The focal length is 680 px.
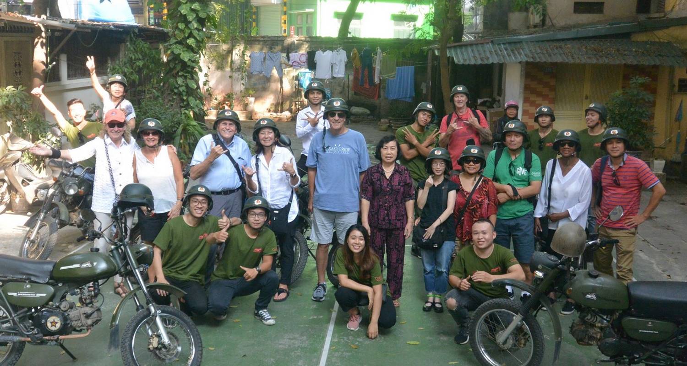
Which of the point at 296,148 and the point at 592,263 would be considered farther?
the point at 296,148

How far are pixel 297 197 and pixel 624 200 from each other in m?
3.19

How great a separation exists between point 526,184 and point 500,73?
35.7 feet

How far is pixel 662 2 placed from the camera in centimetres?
1364

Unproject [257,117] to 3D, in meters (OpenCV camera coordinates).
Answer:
(-2.65, -2.02, 20.83)

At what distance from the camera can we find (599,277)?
475cm

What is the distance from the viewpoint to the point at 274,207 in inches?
255

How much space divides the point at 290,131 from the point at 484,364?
1373cm

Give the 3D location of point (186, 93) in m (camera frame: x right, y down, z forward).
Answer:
(-2.66, -1.52, 11.45)

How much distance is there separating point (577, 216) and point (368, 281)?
2.04 meters

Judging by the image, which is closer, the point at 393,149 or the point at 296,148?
the point at 393,149

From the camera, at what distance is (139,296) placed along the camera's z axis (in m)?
6.68

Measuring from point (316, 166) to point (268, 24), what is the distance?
27560mm

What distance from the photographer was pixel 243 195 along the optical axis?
6664 mm

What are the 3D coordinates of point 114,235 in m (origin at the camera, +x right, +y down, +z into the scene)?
(-1.93, 0.45, 5.71)

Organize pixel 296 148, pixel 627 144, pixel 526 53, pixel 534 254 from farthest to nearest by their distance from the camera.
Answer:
pixel 296 148 > pixel 526 53 > pixel 627 144 > pixel 534 254

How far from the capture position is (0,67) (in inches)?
359

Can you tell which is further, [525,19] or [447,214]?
[525,19]

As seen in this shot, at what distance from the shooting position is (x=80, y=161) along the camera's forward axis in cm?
655

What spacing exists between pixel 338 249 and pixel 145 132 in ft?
6.58

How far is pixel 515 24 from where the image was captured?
1712 centimetres

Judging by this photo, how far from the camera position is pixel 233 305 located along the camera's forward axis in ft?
20.9

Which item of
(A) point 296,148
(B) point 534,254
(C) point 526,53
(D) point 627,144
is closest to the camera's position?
(B) point 534,254
